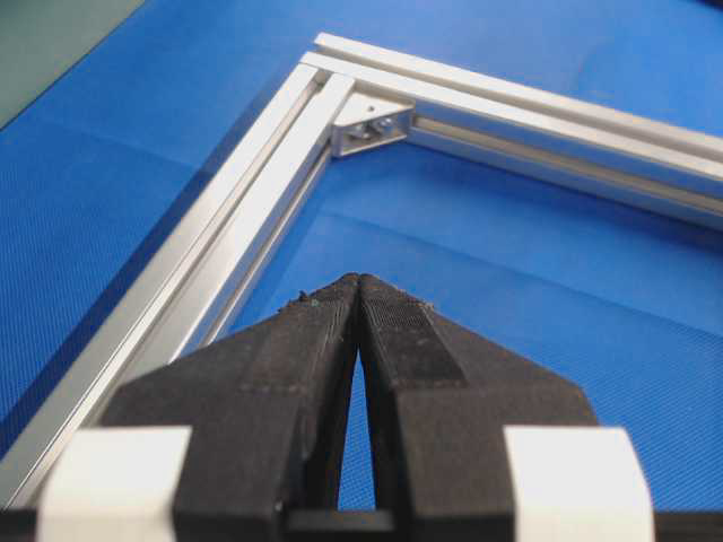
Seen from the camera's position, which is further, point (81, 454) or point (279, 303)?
point (279, 303)

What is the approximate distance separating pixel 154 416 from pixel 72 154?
0.937 feet

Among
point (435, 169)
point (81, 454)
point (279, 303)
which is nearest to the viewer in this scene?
point (81, 454)

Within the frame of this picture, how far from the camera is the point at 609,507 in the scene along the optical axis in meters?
0.062

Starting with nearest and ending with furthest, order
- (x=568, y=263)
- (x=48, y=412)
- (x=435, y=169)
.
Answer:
(x=48, y=412)
(x=568, y=263)
(x=435, y=169)

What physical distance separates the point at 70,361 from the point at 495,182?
199 mm

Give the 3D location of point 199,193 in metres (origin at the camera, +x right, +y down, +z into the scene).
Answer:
(-0.066, -0.032, 0.318)

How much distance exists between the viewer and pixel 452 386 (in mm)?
77

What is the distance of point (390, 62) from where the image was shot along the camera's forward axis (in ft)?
1.151

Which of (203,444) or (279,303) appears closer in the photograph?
(203,444)

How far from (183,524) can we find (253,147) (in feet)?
0.828

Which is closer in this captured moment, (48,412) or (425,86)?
(48,412)

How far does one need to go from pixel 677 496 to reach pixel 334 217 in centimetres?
16.9

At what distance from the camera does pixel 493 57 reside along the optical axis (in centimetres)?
40.4

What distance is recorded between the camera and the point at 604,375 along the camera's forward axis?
10.56 inches

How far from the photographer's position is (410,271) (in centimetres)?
29.6

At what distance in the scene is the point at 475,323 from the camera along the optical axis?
28.0 cm

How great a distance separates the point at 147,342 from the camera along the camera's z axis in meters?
0.242

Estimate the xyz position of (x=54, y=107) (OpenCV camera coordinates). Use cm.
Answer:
(-14.3, -7.7, 35.0)

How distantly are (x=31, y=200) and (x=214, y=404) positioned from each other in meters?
0.268

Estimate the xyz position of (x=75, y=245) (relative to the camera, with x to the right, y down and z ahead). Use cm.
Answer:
(-11.2, -0.9, 29.3)

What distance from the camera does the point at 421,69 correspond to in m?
0.349

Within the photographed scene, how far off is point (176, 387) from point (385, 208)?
9.75 inches
